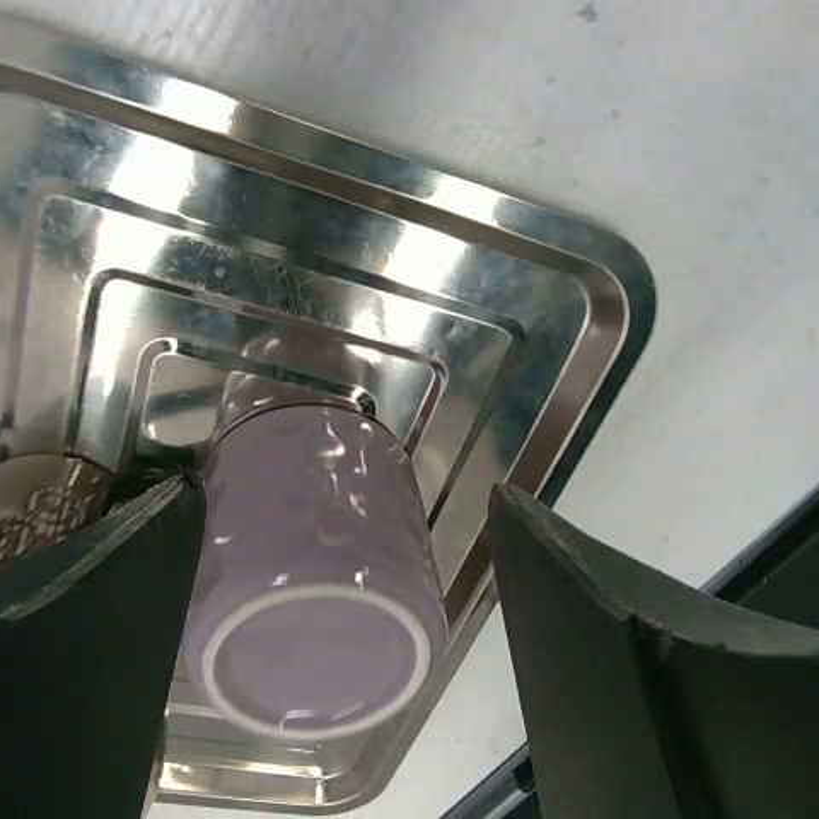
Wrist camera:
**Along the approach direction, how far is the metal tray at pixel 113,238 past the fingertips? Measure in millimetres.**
Close to 104 mm.

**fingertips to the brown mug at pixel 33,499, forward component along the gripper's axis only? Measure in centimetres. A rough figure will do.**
Looks like 5 cm.

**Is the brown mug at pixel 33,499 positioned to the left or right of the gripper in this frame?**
For the brown mug at pixel 33,499, it's left.

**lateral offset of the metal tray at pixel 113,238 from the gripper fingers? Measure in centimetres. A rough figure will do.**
Around 8 cm to the left.

